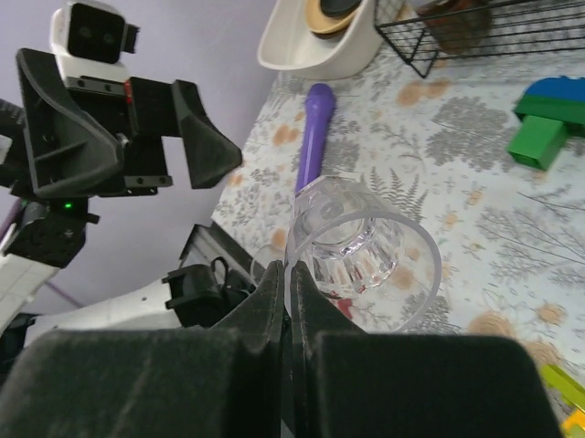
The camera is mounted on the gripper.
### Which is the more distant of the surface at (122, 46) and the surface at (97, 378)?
The surface at (122, 46).

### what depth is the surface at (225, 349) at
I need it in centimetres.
3.4 cm.

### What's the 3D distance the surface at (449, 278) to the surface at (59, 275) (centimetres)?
72.5 cm.

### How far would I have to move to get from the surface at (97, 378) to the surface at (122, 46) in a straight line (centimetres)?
33.9 cm.

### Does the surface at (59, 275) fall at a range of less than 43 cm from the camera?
Nope.

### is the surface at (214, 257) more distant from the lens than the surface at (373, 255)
Yep.

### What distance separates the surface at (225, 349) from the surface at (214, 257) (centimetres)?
75.0 cm.

